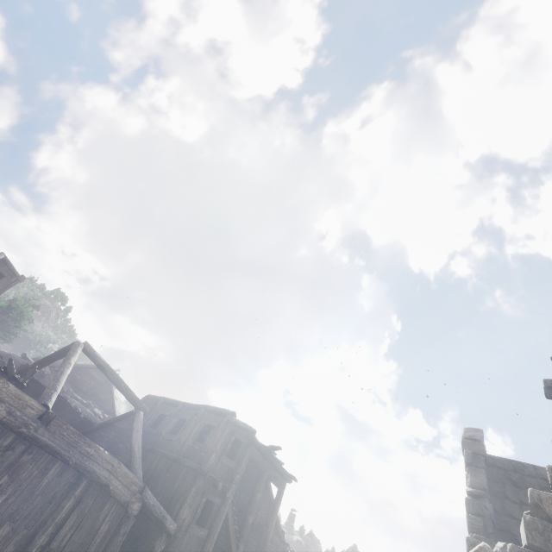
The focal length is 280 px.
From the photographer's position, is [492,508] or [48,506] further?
[48,506]

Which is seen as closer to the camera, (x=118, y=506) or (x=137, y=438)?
(x=118, y=506)

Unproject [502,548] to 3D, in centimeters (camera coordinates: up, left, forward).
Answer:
(-397, -330, 403)

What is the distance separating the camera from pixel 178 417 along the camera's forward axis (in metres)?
16.8

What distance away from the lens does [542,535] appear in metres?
3.90

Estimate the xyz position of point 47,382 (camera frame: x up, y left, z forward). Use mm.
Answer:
(-8123, 17462, 21047)

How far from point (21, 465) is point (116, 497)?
10.7ft

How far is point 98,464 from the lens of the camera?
949cm

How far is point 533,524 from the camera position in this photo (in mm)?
4000

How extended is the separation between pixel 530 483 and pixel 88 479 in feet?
45.8

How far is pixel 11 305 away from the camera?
116 feet

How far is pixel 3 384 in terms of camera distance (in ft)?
26.3

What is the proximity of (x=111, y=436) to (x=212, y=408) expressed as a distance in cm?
511

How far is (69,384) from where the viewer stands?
78.9 feet

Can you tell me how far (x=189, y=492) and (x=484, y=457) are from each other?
11.9 m

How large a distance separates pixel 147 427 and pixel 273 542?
39.4 ft

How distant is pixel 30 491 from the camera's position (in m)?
8.05

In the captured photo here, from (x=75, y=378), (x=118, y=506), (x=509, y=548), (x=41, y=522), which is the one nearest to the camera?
(x=509, y=548)

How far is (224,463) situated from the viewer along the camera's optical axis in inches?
555

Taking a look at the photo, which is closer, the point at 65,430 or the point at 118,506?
the point at 65,430

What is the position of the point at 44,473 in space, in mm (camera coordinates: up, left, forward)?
(-6001, 7021, 8367)

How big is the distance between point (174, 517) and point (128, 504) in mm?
3166

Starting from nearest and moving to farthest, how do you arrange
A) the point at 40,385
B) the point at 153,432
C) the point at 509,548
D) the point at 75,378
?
1. the point at 509,548
2. the point at 40,385
3. the point at 153,432
4. the point at 75,378
